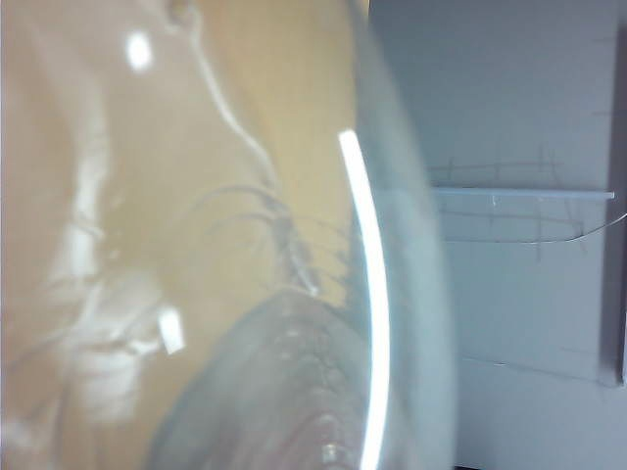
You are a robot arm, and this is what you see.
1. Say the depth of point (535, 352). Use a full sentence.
Point (535, 352) has a depth from the camera of 1.58 meters.
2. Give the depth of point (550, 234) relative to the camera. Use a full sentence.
As far as I can tell, point (550, 234) is 1.58 meters from the camera.
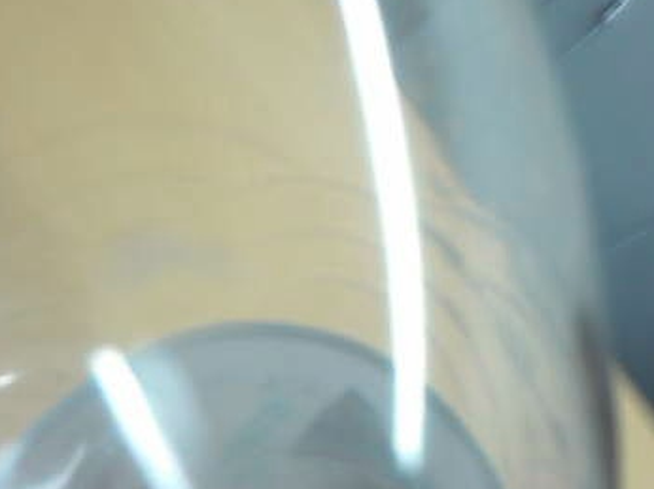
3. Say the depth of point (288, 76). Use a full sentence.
Point (288, 76) has a depth from the camera of 0.51 meters.
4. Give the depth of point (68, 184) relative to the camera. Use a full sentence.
As far as I can tell, point (68, 184) is 0.35 meters from the camera.
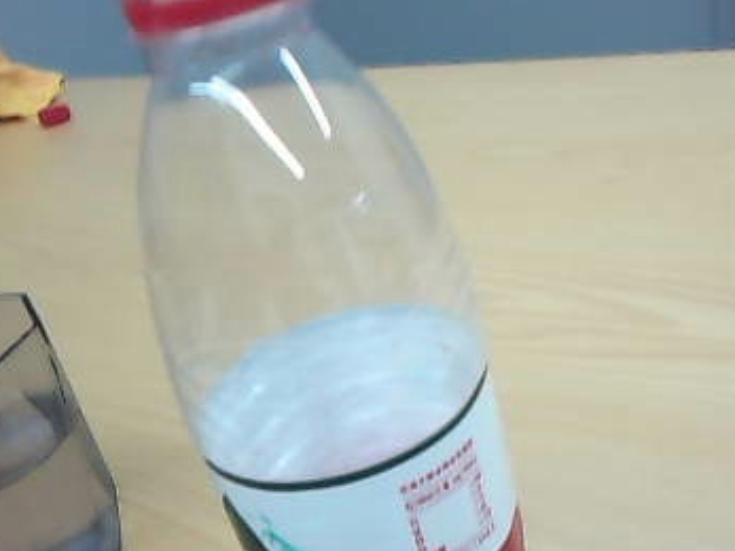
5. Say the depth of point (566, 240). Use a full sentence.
Point (566, 240) has a depth from the camera of 0.52 meters.
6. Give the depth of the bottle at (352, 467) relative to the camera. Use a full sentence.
As far as I can tell, the bottle at (352, 467) is 0.17 meters from the camera.
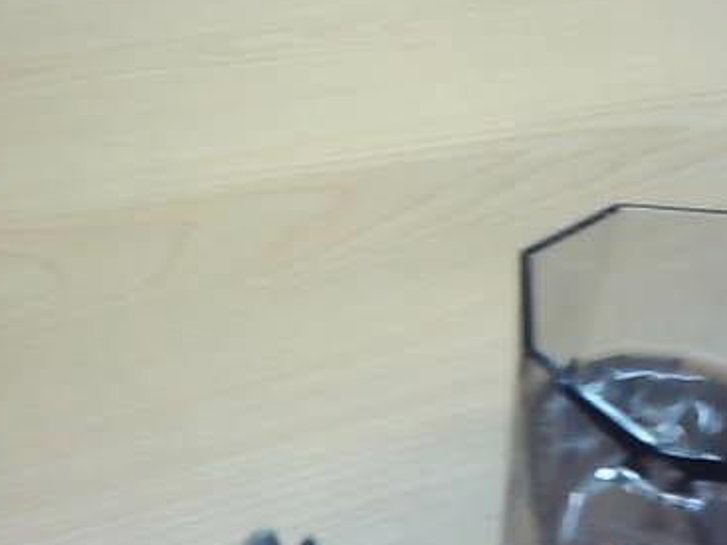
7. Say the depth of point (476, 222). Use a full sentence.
Point (476, 222) has a depth from the camera of 0.39 meters.
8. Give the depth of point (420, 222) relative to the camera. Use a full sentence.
As far as I can tell, point (420, 222) is 0.39 meters from the camera.
